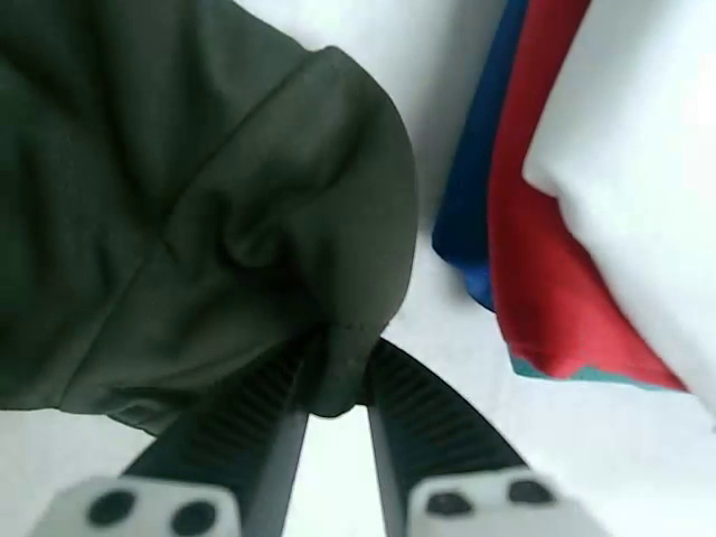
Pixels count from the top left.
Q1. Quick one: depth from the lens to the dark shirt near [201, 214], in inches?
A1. Around 5.4in

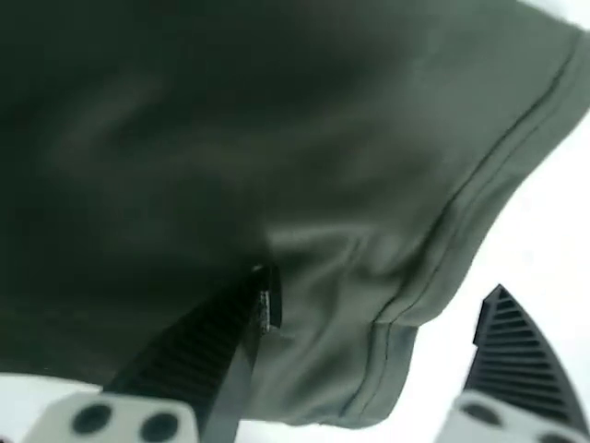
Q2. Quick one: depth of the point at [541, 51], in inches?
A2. Around 4.4in

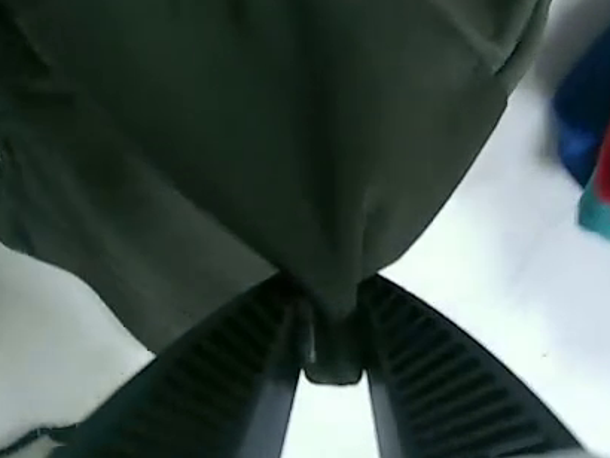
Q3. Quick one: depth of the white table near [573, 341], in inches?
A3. Around 9.6in

